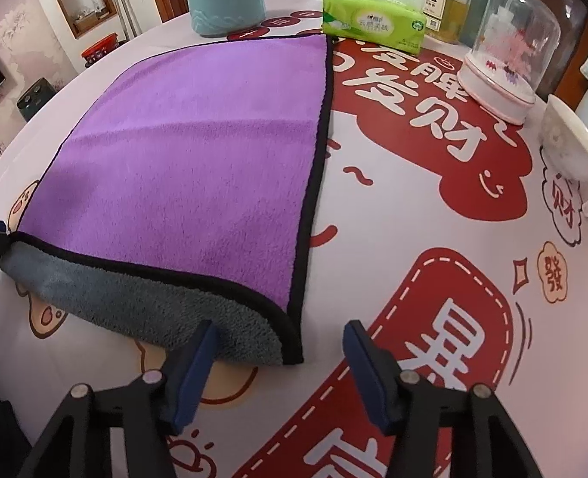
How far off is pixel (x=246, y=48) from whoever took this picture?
0.251 m
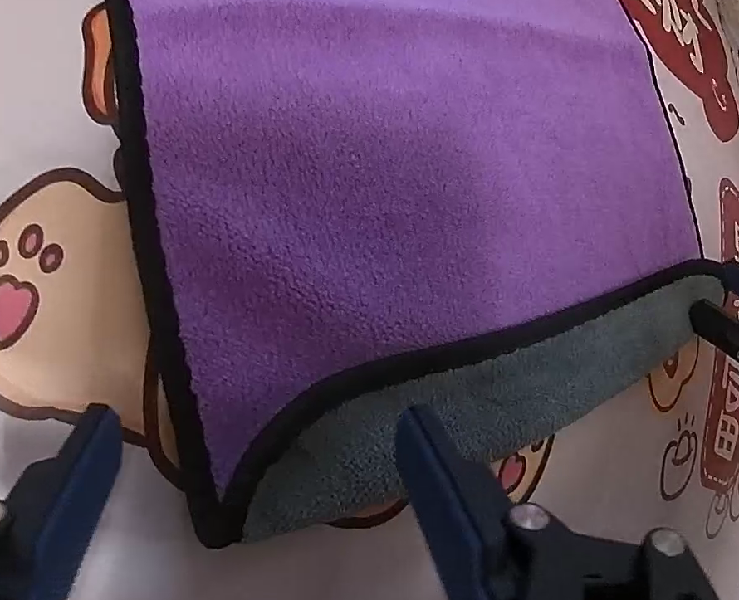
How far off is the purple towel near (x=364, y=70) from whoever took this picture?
0.161 m
